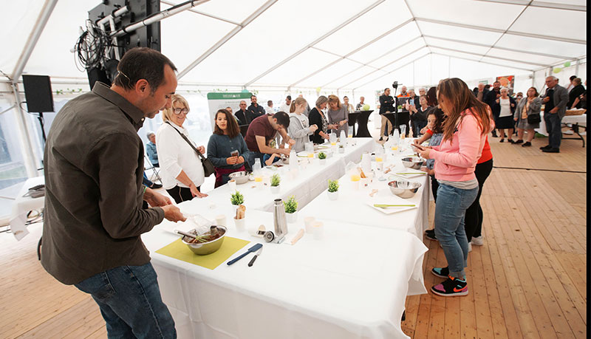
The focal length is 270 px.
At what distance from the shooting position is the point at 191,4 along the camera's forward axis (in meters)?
2.41

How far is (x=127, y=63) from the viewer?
3.14ft

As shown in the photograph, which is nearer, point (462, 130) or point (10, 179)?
point (462, 130)

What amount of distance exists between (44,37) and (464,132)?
544cm

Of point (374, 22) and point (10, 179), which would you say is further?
point (374, 22)

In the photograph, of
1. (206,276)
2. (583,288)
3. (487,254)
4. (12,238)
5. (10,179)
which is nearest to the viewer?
(206,276)

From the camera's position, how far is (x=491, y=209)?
3.56 m

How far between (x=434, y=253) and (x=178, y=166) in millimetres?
2527

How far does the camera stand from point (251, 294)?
109cm

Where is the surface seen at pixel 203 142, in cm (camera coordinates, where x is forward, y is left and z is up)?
(823, 279, 81)

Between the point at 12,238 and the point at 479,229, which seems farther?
the point at 12,238

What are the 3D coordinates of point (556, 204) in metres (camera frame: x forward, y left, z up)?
(3.52, -3.39, -0.46)

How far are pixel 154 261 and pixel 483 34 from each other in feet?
31.2

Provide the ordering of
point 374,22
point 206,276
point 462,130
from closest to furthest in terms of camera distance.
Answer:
point 206,276, point 462,130, point 374,22

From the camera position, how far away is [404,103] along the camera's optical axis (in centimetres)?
1080

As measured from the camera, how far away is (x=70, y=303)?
2373mm

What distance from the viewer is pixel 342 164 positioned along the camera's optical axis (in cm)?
370

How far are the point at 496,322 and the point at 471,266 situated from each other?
690 millimetres

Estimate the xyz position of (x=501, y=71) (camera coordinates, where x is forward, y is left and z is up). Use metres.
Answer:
(12.59, -9.54, 4.56)

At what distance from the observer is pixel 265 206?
6.74 ft

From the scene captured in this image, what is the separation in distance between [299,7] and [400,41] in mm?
6086

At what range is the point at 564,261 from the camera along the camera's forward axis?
2402 mm

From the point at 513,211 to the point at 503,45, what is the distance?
7.59 meters
